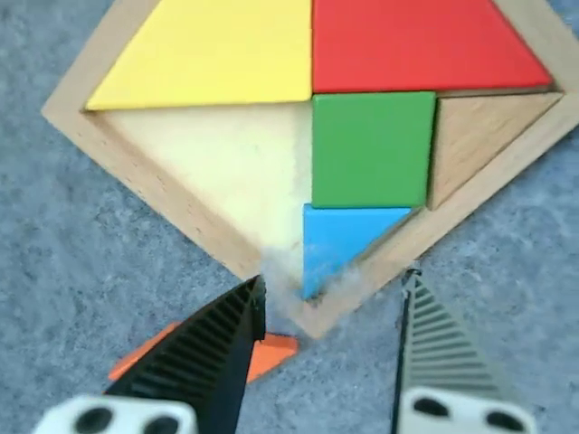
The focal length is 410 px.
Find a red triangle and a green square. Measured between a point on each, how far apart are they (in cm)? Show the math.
Red triangle: at (374, 45), depth ≈ 11.1 cm
Green square: at (371, 155), depth ≈ 12.3 cm
Gap in the image plane ≈ 2.8 cm
Depth gap = 12.3 − 11.1 = 1.2 cm
Distance = √(gap in the image plane² + depth gap²) = √(2.8² + 1.2²) = 3.0 cm
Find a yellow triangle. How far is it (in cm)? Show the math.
Pixel: (200, 51)
Edge pixels: (121, 55), (311, 47)
Size in the image = √((311 − 121)² + (55 − 47)²) = 190 px
True size ≈ 5.4 cm
Distance = focal length × true size / size in the image = 410 × 5.4 / 190 = 11.7 cm
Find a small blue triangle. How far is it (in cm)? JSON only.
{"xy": [338, 234], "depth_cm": 13.4}
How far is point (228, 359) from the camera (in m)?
0.093
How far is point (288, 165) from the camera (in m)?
0.133
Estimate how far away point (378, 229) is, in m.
0.132
